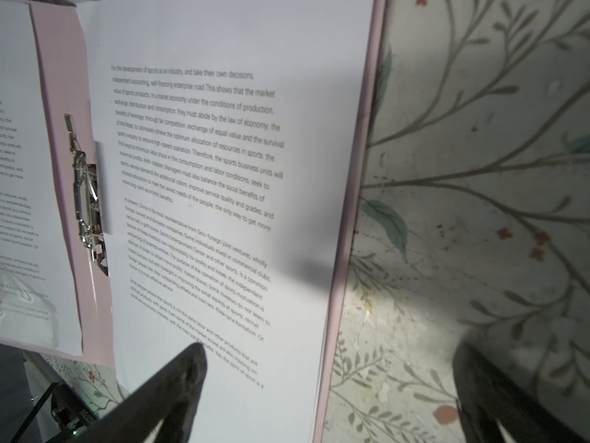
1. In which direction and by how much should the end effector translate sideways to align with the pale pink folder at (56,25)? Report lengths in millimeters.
Left by 205 millimeters.
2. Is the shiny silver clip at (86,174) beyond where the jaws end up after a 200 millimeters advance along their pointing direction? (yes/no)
No.
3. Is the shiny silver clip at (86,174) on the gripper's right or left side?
Left.
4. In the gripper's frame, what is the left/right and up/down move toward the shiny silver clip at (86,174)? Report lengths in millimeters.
Left by 200 millimeters, up by 24 millimeters.
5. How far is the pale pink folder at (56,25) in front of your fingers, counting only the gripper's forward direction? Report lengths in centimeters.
17 centimeters.
